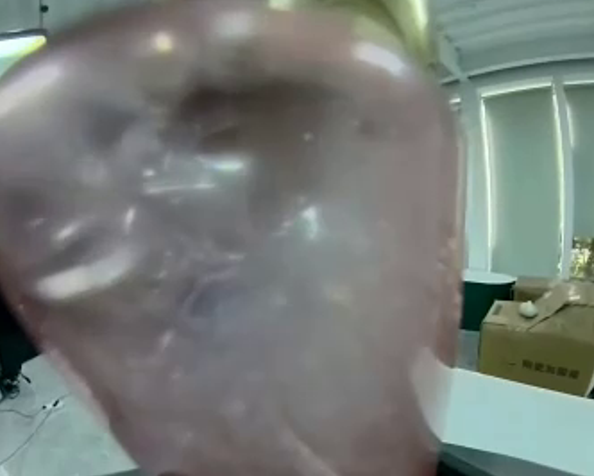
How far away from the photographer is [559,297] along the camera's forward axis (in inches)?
43.83

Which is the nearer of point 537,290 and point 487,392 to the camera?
point 487,392

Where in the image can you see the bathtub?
(566,433)

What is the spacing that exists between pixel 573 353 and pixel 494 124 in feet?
8.36

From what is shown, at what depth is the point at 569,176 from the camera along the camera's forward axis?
1866 millimetres

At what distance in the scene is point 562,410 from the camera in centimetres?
41.6

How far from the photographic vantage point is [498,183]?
249.0cm

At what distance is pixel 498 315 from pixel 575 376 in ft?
2.06

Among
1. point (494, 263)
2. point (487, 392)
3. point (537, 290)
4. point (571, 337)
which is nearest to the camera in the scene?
point (487, 392)

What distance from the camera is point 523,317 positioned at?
4.251 ft

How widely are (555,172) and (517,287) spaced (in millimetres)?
1315

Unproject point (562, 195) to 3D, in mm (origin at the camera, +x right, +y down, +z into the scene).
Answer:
(2530, -599, 1946)

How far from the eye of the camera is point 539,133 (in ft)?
6.92

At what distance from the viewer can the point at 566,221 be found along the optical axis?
189.8cm

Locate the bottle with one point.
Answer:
[224, 272]

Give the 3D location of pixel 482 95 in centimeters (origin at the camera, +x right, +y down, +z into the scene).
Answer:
(193.0, -171.6, 254.8)

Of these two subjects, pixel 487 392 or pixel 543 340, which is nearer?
pixel 487 392

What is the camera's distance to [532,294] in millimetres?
1635

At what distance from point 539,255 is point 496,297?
851 millimetres
